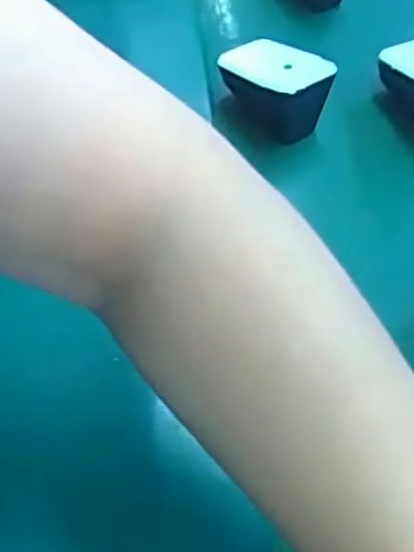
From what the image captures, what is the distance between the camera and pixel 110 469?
11.76 inches

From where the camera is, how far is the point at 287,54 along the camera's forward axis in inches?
16.71

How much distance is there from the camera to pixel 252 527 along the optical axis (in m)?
0.295

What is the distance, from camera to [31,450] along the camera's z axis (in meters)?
0.300

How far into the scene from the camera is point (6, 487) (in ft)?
0.965

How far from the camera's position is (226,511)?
29.5cm

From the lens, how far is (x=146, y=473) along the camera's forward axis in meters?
0.298

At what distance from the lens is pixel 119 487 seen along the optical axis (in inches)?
11.63

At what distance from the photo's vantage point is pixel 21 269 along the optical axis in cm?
21.3
